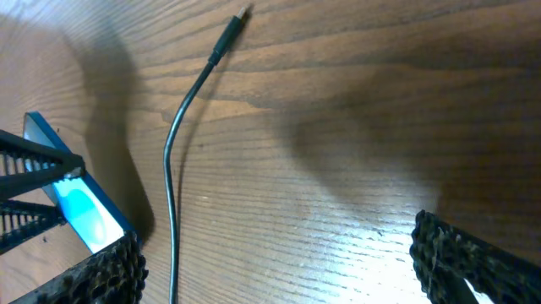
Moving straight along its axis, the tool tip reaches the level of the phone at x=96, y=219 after 111 millimeters.
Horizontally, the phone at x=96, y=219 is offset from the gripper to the left.
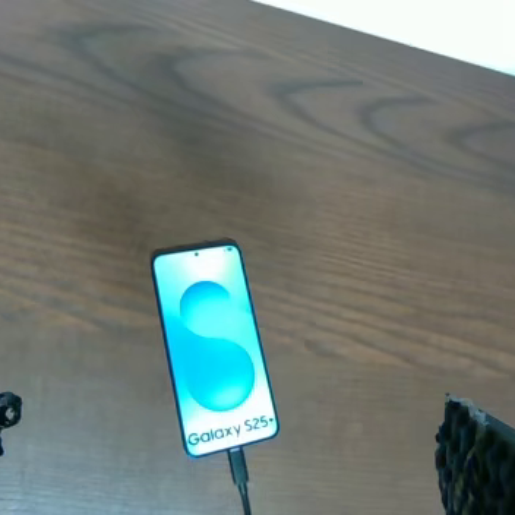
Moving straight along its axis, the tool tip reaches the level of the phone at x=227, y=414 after 205 millimeters.
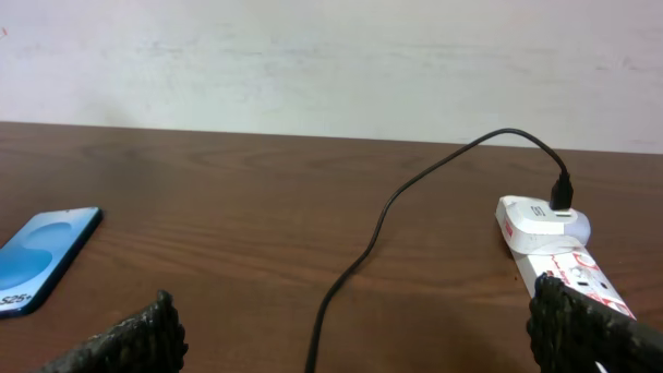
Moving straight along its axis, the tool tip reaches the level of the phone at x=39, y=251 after 227 millimeters.
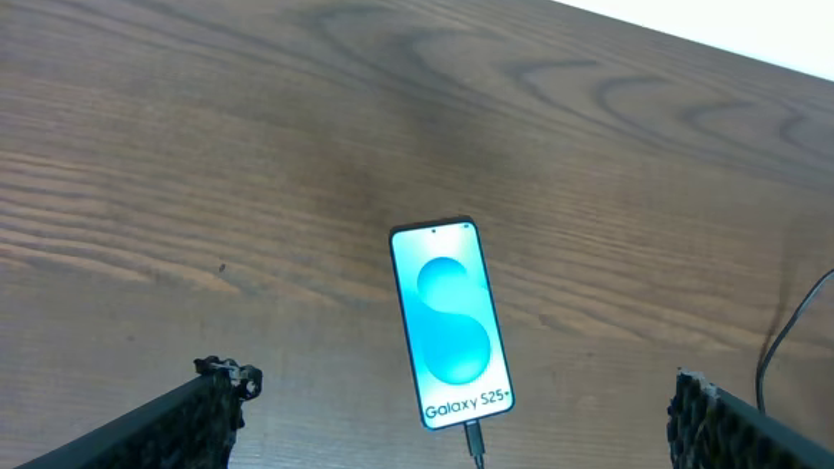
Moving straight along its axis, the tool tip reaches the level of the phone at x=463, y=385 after 206 millimeters.
